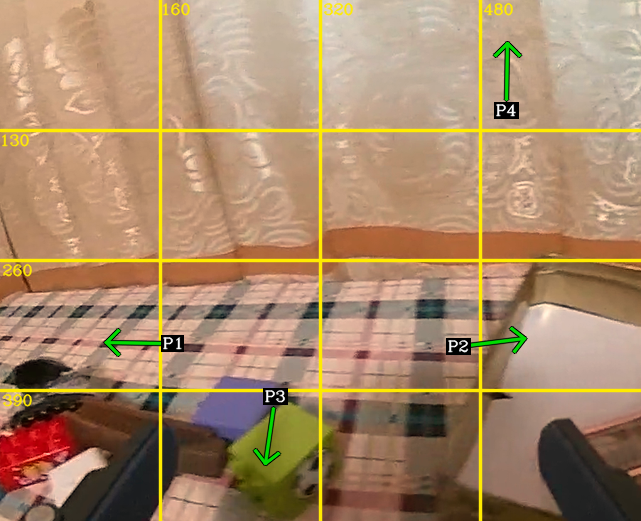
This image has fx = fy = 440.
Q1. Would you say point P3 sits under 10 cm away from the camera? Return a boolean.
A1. false

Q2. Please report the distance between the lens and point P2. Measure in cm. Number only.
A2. 24.9

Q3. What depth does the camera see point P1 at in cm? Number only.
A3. 33.5

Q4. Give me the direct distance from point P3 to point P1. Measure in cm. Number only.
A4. 23.1

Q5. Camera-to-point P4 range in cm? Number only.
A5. 25.6

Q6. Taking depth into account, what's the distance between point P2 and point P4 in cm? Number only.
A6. 20.2

